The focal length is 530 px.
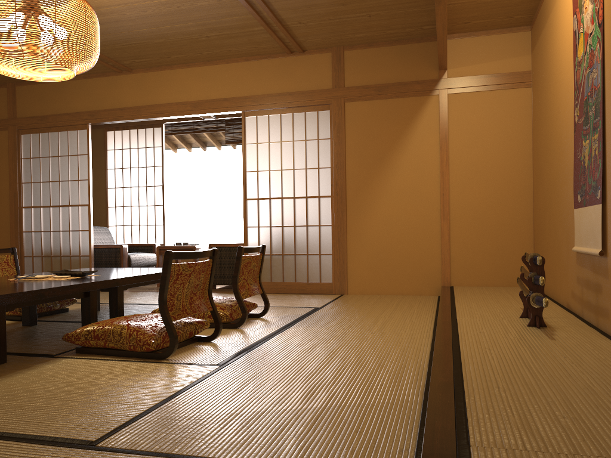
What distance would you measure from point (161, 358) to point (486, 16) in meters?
3.98

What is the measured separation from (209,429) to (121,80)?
5.24 metres

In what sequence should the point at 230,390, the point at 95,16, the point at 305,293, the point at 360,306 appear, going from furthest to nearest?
the point at 305,293, the point at 360,306, the point at 95,16, the point at 230,390

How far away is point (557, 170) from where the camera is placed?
3.82 meters

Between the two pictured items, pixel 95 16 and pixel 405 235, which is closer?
pixel 95 16

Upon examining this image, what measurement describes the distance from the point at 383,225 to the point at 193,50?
2.62 m

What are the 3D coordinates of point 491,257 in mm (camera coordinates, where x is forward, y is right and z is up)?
(4982, 1756, -173)

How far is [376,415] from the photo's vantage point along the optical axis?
5.85ft

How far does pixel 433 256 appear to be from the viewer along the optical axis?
5123mm

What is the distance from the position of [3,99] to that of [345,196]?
14.4ft

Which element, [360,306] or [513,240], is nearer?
[360,306]

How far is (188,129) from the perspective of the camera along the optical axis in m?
7.69

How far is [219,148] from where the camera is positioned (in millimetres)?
9313

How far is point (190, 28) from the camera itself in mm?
4806

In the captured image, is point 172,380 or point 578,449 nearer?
point 578,449

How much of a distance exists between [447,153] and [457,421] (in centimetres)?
395

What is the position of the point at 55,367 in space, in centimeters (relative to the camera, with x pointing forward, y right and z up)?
(254, -120, -61)

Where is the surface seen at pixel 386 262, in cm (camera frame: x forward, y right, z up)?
(524, 80, -22)

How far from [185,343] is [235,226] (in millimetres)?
11144

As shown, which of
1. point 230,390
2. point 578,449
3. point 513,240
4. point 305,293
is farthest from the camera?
point 305,293

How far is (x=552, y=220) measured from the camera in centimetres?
400

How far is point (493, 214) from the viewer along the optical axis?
4.97 m

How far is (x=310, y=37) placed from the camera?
5.07 meters
